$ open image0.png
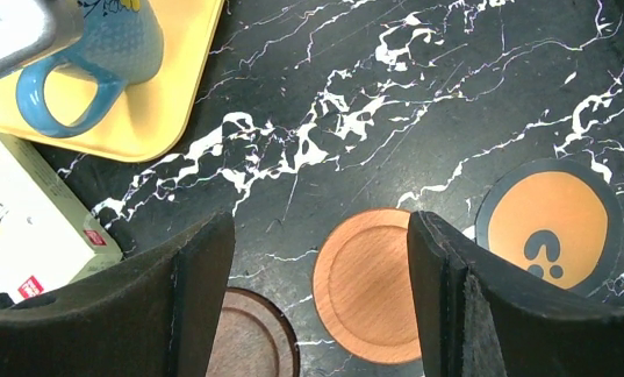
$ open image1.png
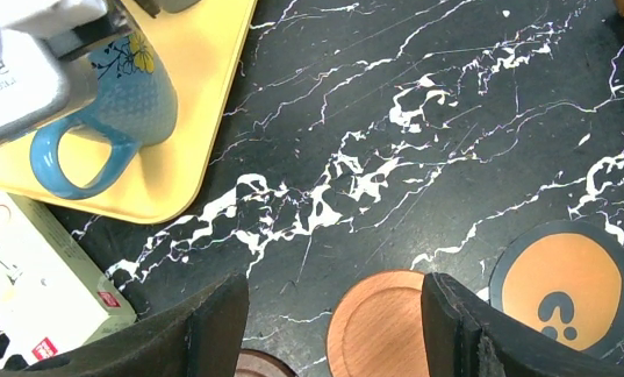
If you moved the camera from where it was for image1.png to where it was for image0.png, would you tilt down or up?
down
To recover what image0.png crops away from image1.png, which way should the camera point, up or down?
up
